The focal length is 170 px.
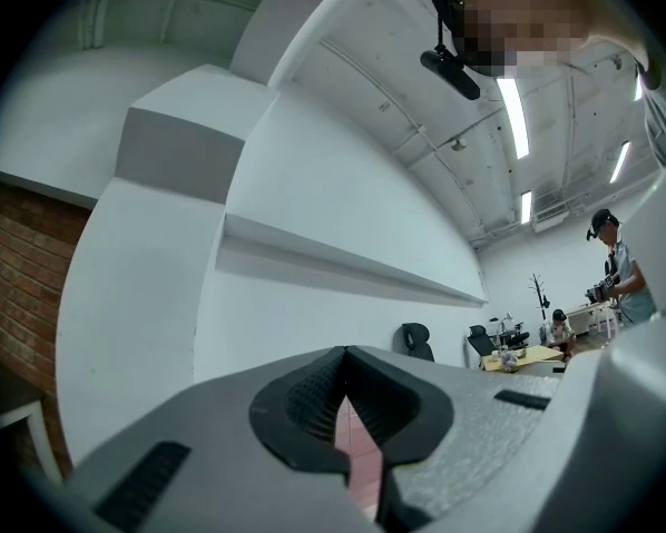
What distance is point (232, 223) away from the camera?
54.4 cm

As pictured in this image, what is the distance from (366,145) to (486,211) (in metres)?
3.56

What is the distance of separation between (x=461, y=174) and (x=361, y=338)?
310.3 centimetres

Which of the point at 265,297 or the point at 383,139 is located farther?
the point at 383,139

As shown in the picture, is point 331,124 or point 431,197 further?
point 431,197

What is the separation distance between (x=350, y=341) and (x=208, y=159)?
0.93 m

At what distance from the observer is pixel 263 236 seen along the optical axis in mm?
635

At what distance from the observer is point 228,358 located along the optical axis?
49.0 centimetres

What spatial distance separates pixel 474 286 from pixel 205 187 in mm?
3957

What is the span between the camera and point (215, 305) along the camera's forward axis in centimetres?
52.2

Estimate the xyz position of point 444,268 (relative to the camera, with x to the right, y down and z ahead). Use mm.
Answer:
(1227, 28, 1633)

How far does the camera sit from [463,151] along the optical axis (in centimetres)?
179.9

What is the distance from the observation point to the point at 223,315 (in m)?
0.53

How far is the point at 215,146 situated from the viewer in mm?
362

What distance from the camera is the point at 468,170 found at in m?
2.09

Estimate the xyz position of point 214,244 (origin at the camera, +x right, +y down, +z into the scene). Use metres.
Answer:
(-0.352, -0.065, 0.442)

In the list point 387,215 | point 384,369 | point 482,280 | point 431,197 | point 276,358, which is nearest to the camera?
point 384,369

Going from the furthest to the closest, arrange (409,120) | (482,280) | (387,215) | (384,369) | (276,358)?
1. (482,280)
2. (409,120)
3. (387,215)
4. (276,358)
5. (384,369)

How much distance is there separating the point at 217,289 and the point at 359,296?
69.5 centimetres

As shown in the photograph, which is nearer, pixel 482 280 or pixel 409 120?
pixel 409 120

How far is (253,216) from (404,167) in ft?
7.33

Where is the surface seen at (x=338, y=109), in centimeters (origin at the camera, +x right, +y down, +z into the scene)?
(3.4, -163.7, 136.7)

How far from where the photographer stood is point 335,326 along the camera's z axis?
0.79m
